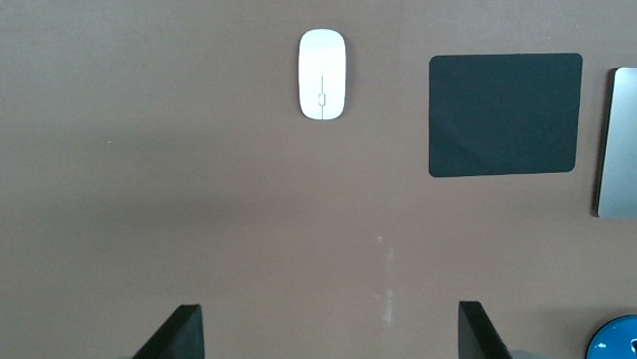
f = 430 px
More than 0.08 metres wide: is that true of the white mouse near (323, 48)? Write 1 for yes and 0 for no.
0
